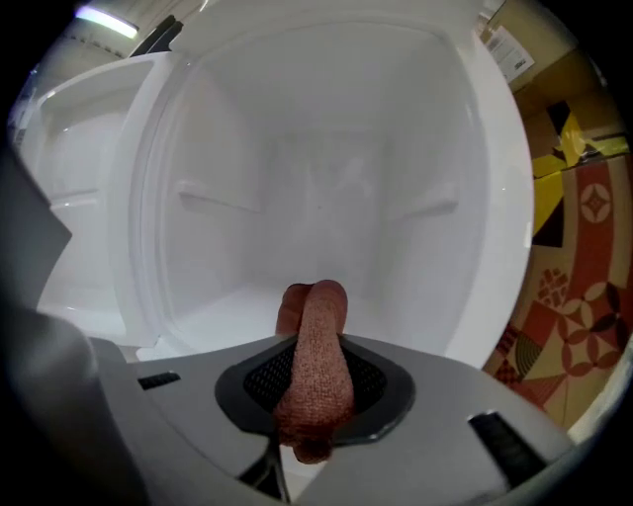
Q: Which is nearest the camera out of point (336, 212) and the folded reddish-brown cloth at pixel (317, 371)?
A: folded reddish-brown cloth at pixel (317, 371)
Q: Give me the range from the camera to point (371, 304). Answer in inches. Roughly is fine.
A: 9
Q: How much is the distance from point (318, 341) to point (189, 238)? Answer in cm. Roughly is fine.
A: 17
